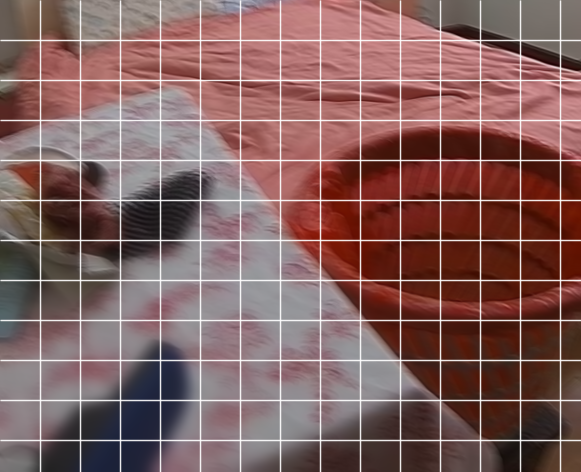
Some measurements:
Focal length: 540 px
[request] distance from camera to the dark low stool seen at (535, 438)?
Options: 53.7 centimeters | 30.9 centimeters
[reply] 53.7 centimeters
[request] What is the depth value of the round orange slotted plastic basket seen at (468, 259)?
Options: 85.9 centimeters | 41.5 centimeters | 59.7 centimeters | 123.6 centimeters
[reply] 59.7 centimeters
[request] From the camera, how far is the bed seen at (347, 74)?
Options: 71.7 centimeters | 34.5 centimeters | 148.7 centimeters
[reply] 148.7 centimeters
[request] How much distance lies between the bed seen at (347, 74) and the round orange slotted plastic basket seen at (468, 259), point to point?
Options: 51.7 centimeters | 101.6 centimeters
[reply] 101.6 centimeters
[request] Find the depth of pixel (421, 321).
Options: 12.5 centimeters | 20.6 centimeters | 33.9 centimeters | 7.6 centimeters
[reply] 33.9 centimeters
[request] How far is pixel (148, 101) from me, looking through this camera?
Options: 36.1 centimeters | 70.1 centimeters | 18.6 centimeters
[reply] 70.1 centimeters
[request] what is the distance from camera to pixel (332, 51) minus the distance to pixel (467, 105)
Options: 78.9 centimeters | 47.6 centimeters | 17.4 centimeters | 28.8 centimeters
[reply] 47.6 centimeters
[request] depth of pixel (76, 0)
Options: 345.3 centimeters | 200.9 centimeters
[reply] 200.9 centimeters
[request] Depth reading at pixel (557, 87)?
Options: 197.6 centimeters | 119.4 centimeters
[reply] 119.4 centimeters
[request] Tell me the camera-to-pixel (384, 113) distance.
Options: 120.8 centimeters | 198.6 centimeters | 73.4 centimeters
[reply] 120.8 centimeters
